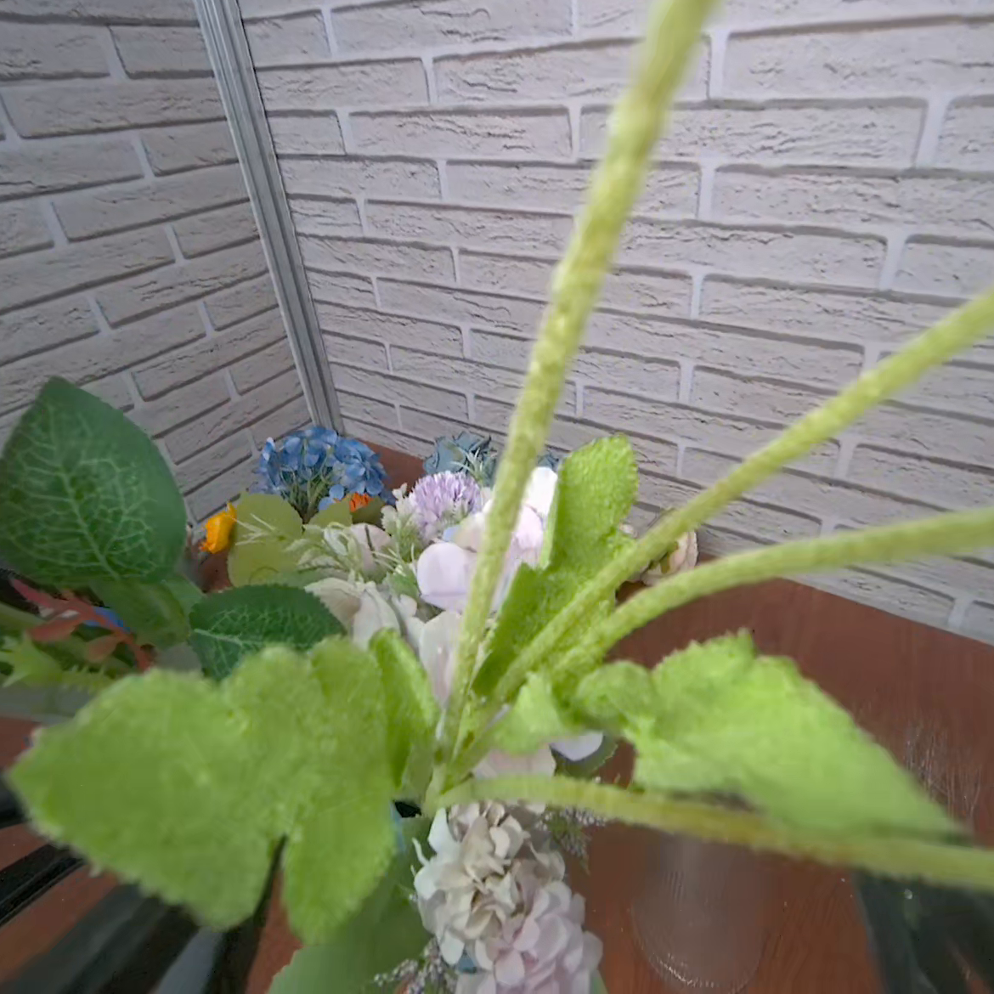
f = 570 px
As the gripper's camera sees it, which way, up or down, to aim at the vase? down
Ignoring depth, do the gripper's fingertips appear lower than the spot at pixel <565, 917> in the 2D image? no
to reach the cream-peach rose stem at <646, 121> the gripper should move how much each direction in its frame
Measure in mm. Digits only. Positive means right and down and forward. [10, -91, 4]
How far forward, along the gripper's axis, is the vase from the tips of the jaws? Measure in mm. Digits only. 134
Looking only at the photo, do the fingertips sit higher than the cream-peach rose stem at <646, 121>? no
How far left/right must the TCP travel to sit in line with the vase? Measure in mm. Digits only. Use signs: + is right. 93
